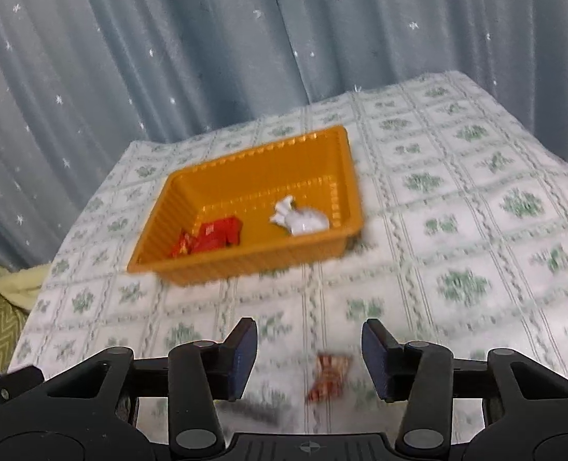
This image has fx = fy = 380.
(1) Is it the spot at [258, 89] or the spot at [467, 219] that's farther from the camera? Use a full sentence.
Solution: Looking at the spot at [258, 89] and the spot at [467, 219], the one further back is the spot at [258, 89].
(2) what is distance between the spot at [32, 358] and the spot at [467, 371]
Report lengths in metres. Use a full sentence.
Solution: The 3D distance between the spot at [32, 358] and the spot at [467, 371] comes to 0.584 m.
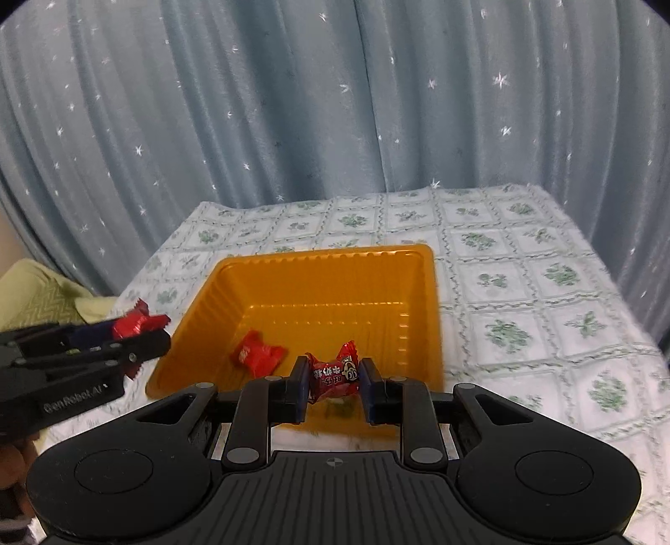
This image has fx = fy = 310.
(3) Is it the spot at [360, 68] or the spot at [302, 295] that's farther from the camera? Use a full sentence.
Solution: Looking at the spot at [360, 68] and the spot at [302, 295], the one further back is the spot at [360, 68].
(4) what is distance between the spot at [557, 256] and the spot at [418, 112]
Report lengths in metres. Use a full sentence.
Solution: The 3D distance between the spot at [557, 256] and the spot at [418, 112] comes to 0.376 m.
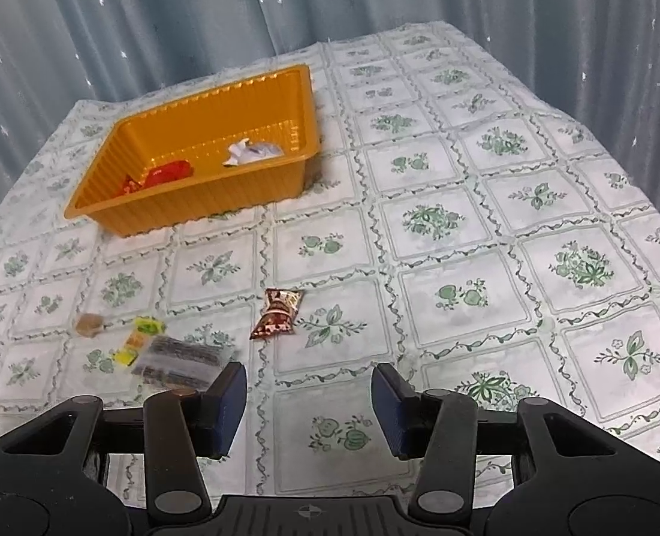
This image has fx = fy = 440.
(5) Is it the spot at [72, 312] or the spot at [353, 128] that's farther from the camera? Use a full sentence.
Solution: Looking at the spot at [72, 312] and the spot at [353, 128], the one further back is the spot at [353, 128].
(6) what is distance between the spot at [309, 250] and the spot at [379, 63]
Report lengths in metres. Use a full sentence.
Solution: The 3D distance between the spot at [309, 250] and the spot at [379, 63] comes to 0.399 m.
